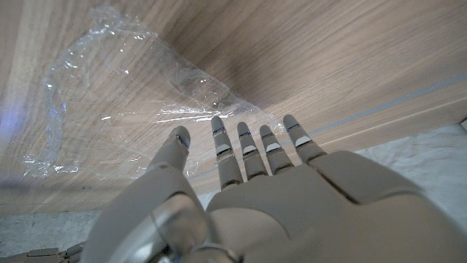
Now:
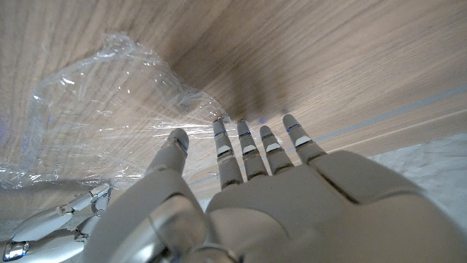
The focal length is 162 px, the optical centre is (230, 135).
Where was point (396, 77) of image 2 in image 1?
[388, 71]
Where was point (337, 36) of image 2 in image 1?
[340, 35]
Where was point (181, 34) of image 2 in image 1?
[214, 31]
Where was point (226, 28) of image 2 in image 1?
[251, 27]
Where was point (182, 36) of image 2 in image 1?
[215, 33]
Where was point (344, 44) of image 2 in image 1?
[345, 42]
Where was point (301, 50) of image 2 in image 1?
[310, 47]
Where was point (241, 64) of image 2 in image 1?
[259, 58]
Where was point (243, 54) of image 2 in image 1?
[262, 49]
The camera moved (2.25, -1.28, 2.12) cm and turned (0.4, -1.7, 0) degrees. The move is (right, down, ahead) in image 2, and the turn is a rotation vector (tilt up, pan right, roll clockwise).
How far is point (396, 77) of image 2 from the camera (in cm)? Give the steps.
Match in image 1: (388, 71)
Lens distortion: small, but non-square pixels can throw off triangulation
Estimated depth ≈ 16.4 cm
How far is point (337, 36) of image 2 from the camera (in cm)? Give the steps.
Match in image 1: (340, 35)
Lens distortion: small, but non-square pixels can throw off triangulation
Estimated depth ≈ 11.8 cm
